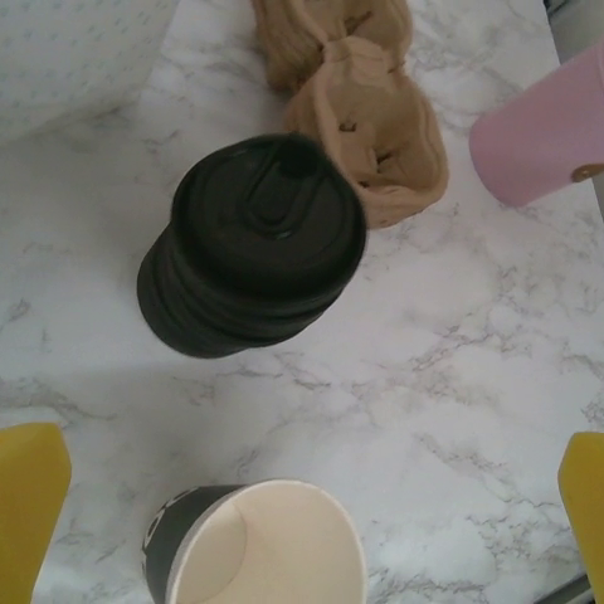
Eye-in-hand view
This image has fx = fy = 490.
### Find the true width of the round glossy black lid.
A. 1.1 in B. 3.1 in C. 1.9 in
B

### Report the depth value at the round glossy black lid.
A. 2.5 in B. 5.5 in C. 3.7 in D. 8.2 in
D

